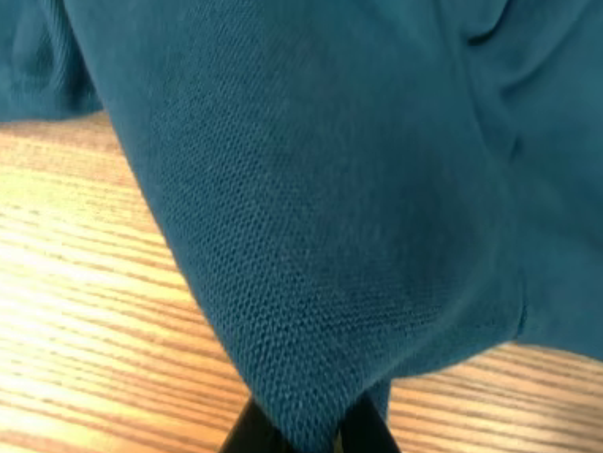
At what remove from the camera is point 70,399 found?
25.5cm

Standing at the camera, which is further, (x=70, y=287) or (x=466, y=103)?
(x=70, y=287)

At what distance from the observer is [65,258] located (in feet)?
0.766

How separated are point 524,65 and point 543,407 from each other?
176 millimetres

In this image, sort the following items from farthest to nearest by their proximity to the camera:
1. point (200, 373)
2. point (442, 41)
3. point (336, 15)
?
point (200, 373)
point (442, 41)
point (336, 15)

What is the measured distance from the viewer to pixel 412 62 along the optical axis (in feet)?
0.631

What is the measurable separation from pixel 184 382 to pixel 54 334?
64mm

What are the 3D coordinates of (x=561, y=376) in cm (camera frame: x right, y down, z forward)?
(13.4, 7.7, 26.3)

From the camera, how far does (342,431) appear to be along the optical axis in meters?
0.069

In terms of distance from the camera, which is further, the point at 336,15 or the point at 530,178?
the point at 530,178

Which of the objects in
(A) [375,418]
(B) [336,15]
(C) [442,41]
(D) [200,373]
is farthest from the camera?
(D) [200,373]

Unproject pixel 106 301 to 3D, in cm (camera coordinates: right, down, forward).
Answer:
(-8.9, 3.4, 24.0)

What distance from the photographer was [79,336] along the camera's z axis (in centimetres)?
24.5

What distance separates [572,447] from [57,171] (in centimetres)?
29.4

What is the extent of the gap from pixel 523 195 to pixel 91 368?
0.217 m

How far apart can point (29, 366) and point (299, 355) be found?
0.711ft

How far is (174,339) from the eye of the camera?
24.7 centimetres

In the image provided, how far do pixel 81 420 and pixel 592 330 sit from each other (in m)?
0.251

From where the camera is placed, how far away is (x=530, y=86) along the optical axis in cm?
21.7

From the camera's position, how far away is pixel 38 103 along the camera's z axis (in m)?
0.204

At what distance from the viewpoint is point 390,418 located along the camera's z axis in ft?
0.870

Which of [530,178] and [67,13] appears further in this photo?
[530,178]

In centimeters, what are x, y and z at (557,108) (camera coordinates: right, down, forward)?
(11.3, -5.2, 22.1)
